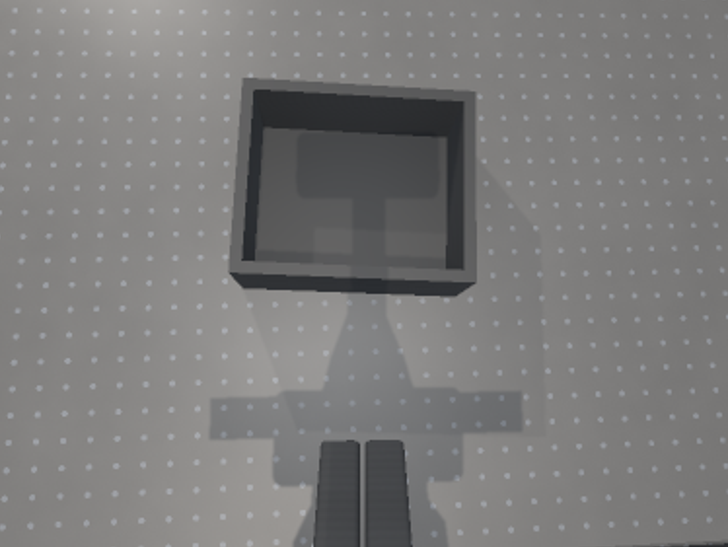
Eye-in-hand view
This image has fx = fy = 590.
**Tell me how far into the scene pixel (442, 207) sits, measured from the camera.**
310 millimeters

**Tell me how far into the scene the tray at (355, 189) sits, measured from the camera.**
309 millimeters

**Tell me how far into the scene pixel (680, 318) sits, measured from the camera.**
310 millimeters

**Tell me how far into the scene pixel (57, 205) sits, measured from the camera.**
301 millimeters

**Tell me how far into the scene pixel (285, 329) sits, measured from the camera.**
297 millimeters

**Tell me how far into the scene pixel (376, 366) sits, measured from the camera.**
296 millimeters

